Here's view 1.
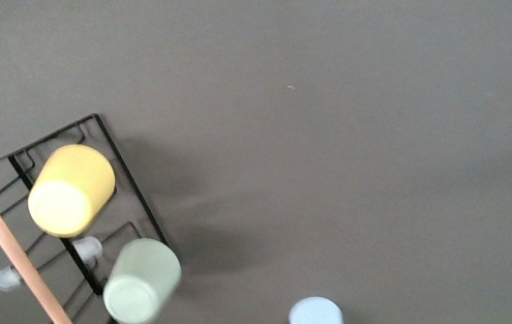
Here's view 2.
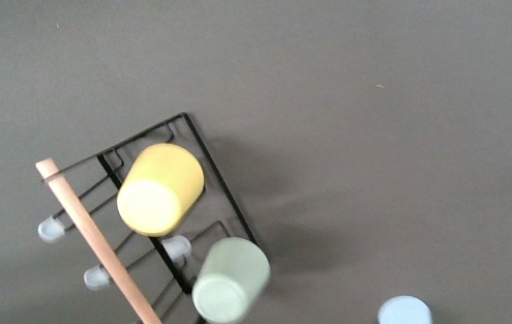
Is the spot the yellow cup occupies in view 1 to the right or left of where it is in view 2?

Left.

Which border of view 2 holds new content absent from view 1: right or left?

Left.

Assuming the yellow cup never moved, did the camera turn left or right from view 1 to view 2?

Left.

